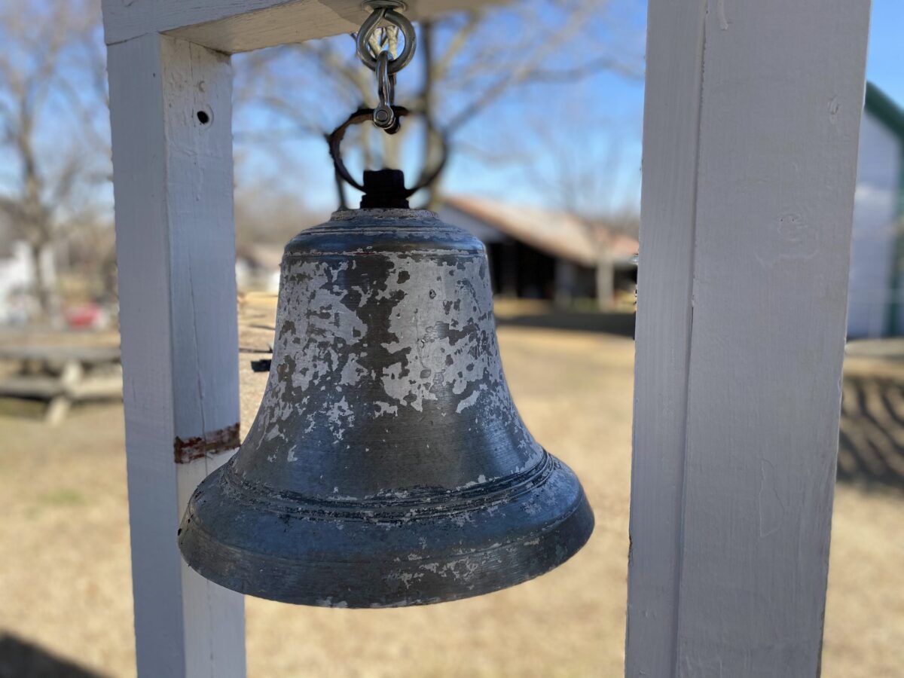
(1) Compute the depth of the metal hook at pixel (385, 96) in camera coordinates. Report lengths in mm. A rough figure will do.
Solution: 656
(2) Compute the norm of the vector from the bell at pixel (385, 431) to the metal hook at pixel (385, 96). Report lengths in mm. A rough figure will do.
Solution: 218
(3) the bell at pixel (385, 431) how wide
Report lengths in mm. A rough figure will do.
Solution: 279
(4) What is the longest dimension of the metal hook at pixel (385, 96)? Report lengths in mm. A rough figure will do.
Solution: 53
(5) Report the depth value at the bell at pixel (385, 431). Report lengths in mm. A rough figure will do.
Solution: 650
